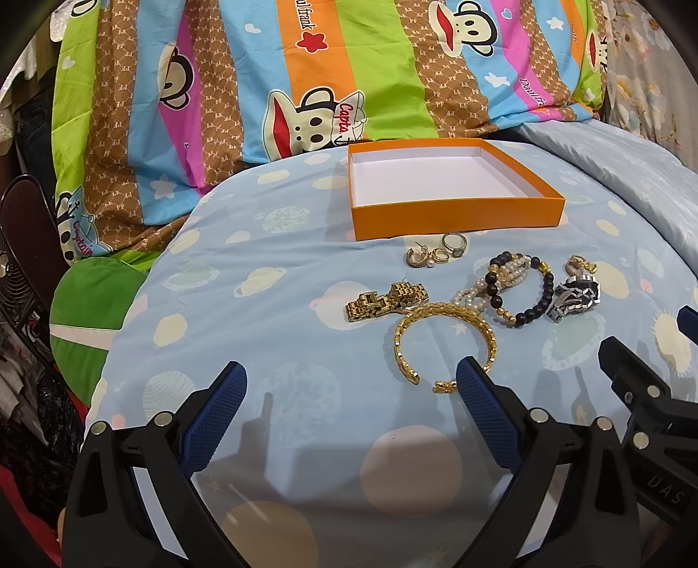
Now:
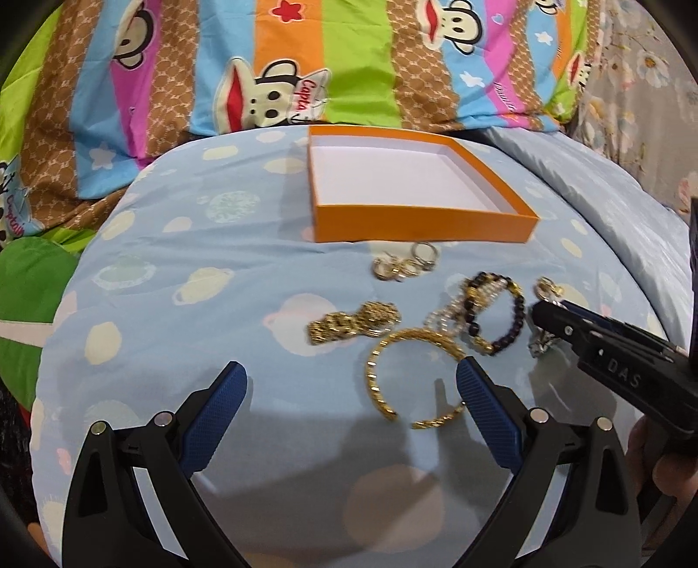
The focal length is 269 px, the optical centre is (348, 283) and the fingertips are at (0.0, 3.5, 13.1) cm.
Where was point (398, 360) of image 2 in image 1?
[426, 332]
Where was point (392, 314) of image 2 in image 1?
[419, 292]
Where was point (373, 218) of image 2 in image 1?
[404, 214]
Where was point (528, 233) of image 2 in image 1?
[558, 215]
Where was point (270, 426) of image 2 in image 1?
[306, 388]
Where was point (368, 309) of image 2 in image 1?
[397, 287]
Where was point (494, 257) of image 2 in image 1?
[523, 241]
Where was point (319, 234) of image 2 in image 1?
[357, 233]
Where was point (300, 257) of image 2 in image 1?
[343, 254]
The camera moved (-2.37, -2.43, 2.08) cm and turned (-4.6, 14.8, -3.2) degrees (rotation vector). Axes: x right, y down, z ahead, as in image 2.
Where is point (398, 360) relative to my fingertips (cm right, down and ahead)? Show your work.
In image 1: (426, 332)
Lens distortion: small
With the camera's turn undone = (426, 332) rotated by (4.6, -14.8, 3.2) degrees = (352, 311)
Disparity in y = 311 - 360 = -49 px
Pixels from centre = 311 - 283 = 28 px
Depth = (focal length * move down - pixels from centre * move ahead) / disparity = (269 * (-2.43) - 28 * 2.08) / (-49) = (-653.67 - 58.24) / (-49) = -711.91 / (-49) = 14.5 cm
Right of the camera ~ 2.8 cm
Down from the camera ~ 4.3 cm
From the fingertips = (right, down, depth) - fingertips = (2.8, 4.3, 14.5) - (0.0, 3.5, 13.1) = (2.8, 0.8, 1.4) cm
If I closed now, would that point be between the fingertips? maybe
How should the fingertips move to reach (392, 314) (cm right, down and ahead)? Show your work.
In image 1: (419, 292)
Lens distortion: small
With the camera's turn undone = (419, 292) rotated by (4.6, -14.8, 3.2) degrees = (348, 272)
Disparity in x = 348 - 392 = -44 px
Pixels from centre = 348 - 348 = 0 px
Depth = (focal length * move right - pixels from centre * move ahead) / disparity = (269 * (-2.37) - 0 * 2.08) / (-44) = (-637.53 - 0) / (-44) = -637.53 / (-44) = 14.5 cm
Right of the camera = (x - centre x) * depth / focal length = (392 - 348) * 14.5 / 269 = 2.4 cm
Down from the camera = (y - centre y) * depth / focal length = (314 - 283) * 14.5 / 269 = 1.7 cm
From the fingertips = (right, down, depth) - fingertips = (2.4, 1.7, 14.5) - (0.0, 3.5, 13.1) = (2.4, -1.8, 1.4) cm
If I closed now, would that point be between the fingertips? no
